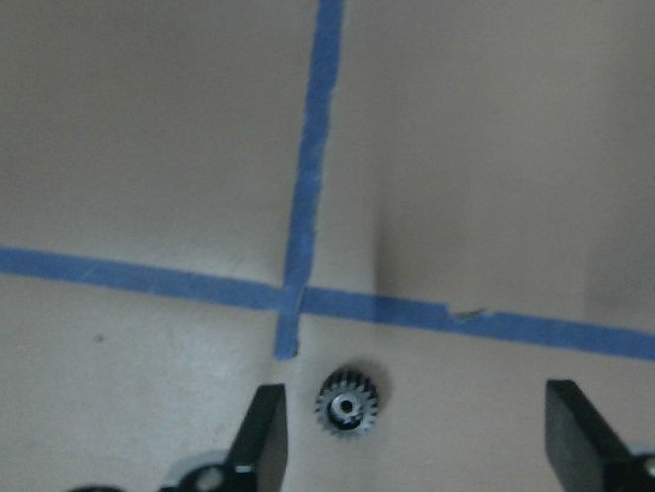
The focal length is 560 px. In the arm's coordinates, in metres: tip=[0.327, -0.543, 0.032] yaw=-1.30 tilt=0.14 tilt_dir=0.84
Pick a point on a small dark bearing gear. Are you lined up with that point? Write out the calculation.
Small dark bearing gear: at (347, 401)
Where the gripper would land: (414, 364)
Offset right in the image ≈ -0.023 m
Offset up in the image ≈ -0.013 m
Image right, in the arm's axes = (cos(yaw), sin(yaw)) = (cos(-1.30), sin(-1.30)) = (0.267, -0.964)
Image up, in the arm's axes = (-sin(yaw), cos(yaw)) = (0.964, 0.267)
Move = offset right × image right + offset up × image up = -0.023 × (0.267, -0.964) + (-0.013) × (0.964, 0.267) = (-0.019, 0.019) m
Goal = tip + move = (0.327, -0.543) + (-0.019, 0.019) = (0.308, -0.524) m
Length of the move = √((-0.019)² + 0.019²) = 0.027 m
Lined up (within 0.02 m)? 0.027 ≥ 0.02, so no
